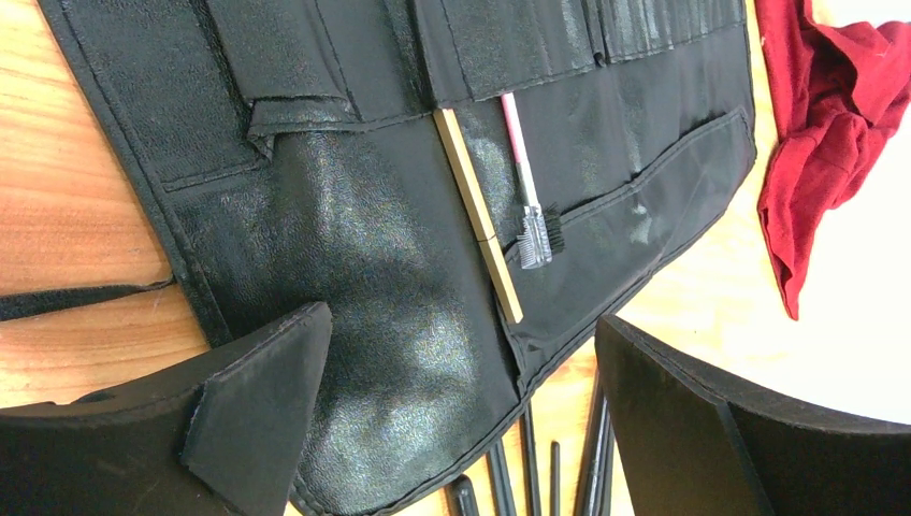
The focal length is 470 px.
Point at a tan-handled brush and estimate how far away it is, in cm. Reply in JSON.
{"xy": [444, 115], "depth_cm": 18.1}
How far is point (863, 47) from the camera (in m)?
0.468
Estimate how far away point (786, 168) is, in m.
0.465
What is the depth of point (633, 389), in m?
0.115
